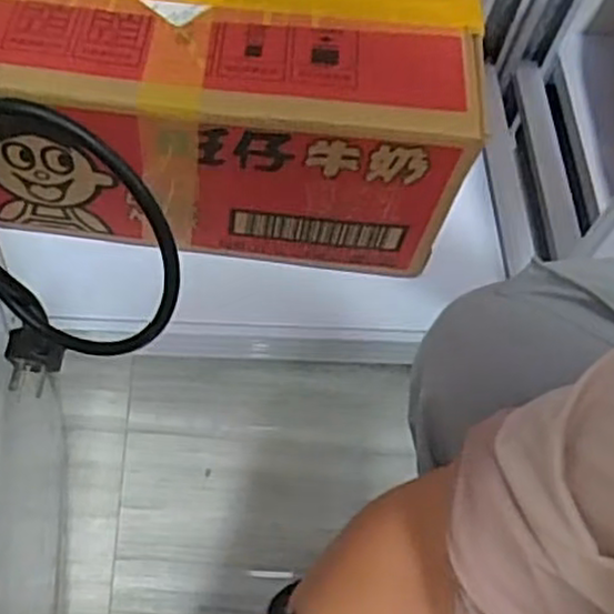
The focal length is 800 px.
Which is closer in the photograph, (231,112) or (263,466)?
(231,112)

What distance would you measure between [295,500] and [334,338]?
0.590 ft

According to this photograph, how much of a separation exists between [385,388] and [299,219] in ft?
0.825

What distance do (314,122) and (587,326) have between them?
0.250m

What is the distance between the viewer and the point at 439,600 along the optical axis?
0.411 meters

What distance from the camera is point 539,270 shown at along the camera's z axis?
46.0cm

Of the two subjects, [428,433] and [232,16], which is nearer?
[428,433]

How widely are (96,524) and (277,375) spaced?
9.47 inches

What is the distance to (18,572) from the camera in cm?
69.6

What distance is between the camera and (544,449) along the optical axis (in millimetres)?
344

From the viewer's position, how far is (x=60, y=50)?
0.598 meters

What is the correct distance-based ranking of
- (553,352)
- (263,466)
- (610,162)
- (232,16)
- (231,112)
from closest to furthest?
(553,352), (231,112), (232,16), (263,466), (610,162)

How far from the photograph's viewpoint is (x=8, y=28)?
601 mm

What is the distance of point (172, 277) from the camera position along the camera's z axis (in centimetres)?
31.7

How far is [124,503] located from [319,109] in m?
0.422

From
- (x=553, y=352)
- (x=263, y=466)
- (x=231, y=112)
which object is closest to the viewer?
(x=553, y=352)

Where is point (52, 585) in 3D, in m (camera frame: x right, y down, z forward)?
(-0.231, 0.254, 0.708)

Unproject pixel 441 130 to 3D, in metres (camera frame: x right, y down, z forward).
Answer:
(0.096, -0.128, 0.595)

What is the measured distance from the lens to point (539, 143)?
1076mm

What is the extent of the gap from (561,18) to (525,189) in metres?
0.217

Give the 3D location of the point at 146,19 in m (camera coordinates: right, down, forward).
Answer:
(-0.130, -0.231, 0.632)

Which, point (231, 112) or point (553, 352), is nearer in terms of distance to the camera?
point (553, 352)

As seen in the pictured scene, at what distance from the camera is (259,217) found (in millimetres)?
690
